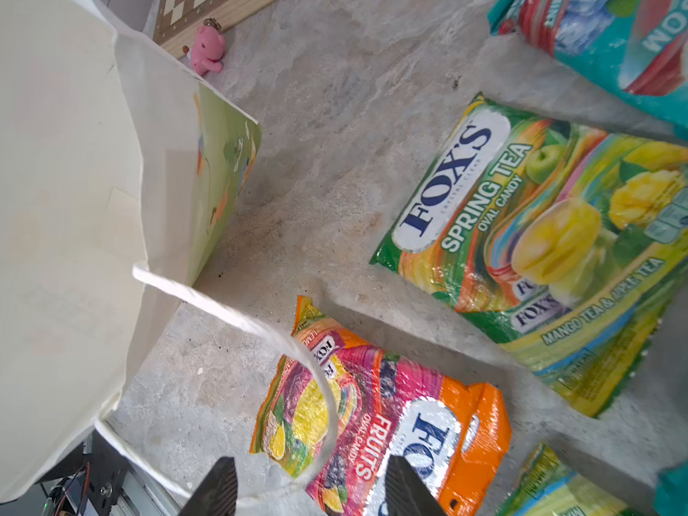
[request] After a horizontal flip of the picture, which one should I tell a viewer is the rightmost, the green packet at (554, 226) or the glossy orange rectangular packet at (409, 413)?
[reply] The glossy orange rectangular packet.
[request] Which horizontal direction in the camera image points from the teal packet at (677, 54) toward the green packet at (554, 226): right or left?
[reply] Left.
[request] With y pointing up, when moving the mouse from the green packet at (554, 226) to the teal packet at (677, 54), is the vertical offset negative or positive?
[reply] Positive.
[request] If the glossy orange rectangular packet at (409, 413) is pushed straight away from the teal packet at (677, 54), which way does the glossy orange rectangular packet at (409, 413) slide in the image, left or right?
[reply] Left.
